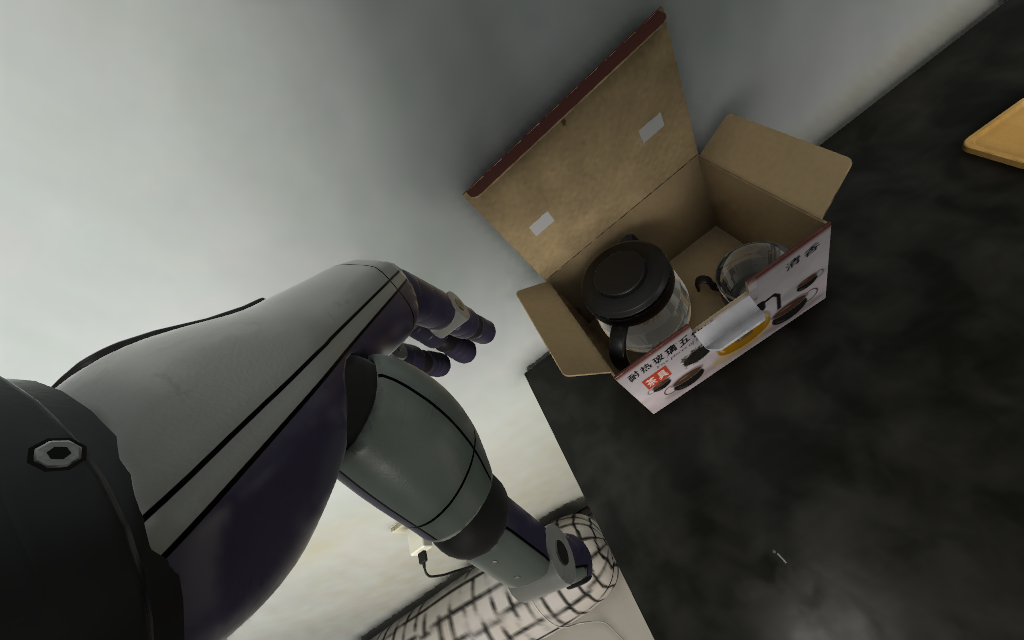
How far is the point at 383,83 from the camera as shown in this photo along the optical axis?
26.4cm

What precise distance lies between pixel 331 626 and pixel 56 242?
1.209m

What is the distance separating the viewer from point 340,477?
7.9 centimetres

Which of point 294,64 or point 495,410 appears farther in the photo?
point 495,410

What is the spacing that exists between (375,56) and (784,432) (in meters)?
0.455

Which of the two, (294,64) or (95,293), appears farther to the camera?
(95,293)

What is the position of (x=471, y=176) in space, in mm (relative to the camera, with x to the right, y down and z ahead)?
(-36, -128, 331)

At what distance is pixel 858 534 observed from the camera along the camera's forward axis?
0.290 meters

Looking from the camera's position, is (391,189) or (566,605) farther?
(566,605)

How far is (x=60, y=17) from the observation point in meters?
0.197

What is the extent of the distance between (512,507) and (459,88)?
0.293 metres

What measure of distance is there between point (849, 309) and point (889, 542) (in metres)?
0.198

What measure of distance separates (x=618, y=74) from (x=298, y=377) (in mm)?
339

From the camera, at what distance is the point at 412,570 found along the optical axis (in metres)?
0.965

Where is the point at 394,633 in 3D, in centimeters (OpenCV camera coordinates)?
(-34.9, 93.1, 110.7)

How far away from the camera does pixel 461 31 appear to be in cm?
26.0

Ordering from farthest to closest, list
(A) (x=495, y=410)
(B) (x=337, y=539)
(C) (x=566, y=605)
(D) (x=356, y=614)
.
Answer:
(D) (x=356, y=614)
(C) (x=566, y=605)
(B) (x=337, y=539)
(A) (x=495, y=410)

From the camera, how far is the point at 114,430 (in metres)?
0.045

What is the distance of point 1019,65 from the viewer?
368mm

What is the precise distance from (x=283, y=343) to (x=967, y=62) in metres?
0.678

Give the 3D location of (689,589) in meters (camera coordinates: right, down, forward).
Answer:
(0.158, 0.240, 0.332)

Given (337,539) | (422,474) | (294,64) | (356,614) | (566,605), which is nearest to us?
(422,474)

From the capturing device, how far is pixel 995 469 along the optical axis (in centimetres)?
26.7
